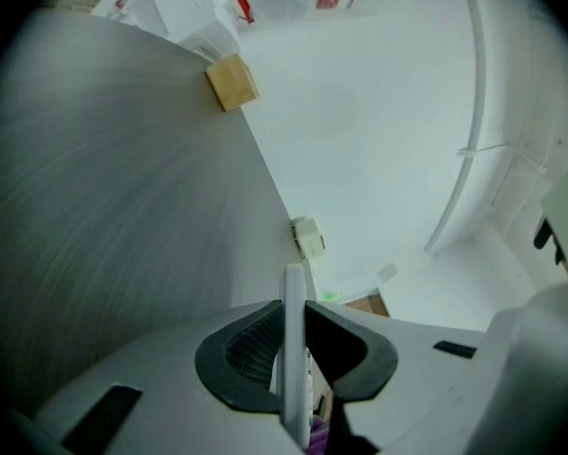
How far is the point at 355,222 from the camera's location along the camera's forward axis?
91.2 centimetres

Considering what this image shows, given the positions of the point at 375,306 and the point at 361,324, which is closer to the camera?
the point at 361,324

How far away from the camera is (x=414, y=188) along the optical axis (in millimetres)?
743

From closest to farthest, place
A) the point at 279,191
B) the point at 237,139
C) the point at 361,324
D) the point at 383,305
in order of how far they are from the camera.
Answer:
the point at 361,324, the point at 237,139, the point at 279,191, the point at 383,305

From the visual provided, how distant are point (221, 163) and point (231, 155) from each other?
0.065 metres

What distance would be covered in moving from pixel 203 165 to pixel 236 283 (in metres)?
0.157

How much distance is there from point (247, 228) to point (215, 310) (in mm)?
156

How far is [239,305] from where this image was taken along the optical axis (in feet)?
0.535

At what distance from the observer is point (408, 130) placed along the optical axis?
1.671ft

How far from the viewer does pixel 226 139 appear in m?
0.269

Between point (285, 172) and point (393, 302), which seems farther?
point (393, 302)

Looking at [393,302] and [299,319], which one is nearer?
[299,319]

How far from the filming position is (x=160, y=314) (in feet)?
0.242

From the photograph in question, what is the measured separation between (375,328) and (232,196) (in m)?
0.241

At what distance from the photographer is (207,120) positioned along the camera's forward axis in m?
0.208

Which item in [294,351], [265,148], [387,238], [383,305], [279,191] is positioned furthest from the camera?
[383,305]

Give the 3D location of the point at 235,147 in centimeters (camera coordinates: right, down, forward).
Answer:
(-11.3, -18.4, 31.3)

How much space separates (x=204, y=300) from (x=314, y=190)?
2.325ft

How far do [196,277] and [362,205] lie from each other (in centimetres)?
90.3

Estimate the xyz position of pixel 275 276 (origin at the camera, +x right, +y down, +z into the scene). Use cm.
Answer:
(-1.9, 10.7, 32.0)

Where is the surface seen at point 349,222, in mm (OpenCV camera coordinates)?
(422, -32, 907)

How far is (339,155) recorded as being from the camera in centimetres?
61.3

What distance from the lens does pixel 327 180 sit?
70.2 cm
